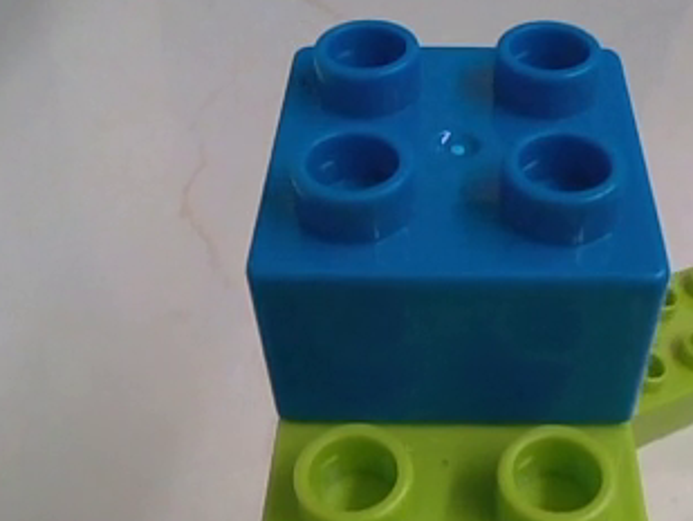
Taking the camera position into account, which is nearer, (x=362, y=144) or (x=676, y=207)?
(x=362, y=144)

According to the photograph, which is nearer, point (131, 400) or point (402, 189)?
point (402, 189)

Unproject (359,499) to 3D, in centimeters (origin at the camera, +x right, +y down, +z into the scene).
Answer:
(0.1, 1.9, 7.1)

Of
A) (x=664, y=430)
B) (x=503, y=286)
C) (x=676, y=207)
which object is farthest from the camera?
(x=676, y=207)

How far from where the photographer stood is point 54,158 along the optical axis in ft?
0.845

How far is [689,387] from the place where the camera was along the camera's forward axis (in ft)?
0.633

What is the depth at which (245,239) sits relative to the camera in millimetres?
241

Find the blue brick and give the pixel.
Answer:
(454,252)

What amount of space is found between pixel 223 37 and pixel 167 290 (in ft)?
0.372

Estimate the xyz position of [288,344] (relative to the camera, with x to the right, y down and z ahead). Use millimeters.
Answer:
(-4, 7, 70)

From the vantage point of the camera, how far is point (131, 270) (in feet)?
0.756

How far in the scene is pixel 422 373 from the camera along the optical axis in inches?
2.77

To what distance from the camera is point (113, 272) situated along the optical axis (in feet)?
0.752

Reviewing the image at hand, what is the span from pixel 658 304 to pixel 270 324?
0.097 feet

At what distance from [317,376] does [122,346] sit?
15.1 cm

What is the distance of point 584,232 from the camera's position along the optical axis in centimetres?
6.4

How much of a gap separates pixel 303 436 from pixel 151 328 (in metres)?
0.149

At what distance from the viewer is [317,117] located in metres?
0.076
